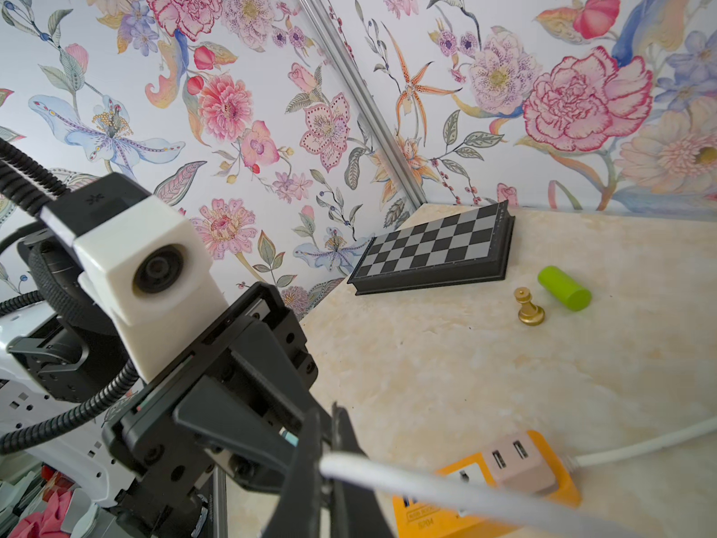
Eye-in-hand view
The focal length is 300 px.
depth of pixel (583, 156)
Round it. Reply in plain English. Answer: Roughly 49cm from the viewpoint.
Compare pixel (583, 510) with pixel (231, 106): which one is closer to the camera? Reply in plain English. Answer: Looks like pixel (583, 510).
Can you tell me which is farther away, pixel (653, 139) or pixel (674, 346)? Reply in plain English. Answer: That's pixel (653, 139).
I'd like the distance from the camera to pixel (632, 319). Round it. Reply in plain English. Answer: 36cm.
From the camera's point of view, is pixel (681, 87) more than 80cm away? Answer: no
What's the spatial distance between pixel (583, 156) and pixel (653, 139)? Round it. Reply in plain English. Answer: The distance is about 8cm.
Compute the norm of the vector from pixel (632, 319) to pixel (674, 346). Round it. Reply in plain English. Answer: ~4cm
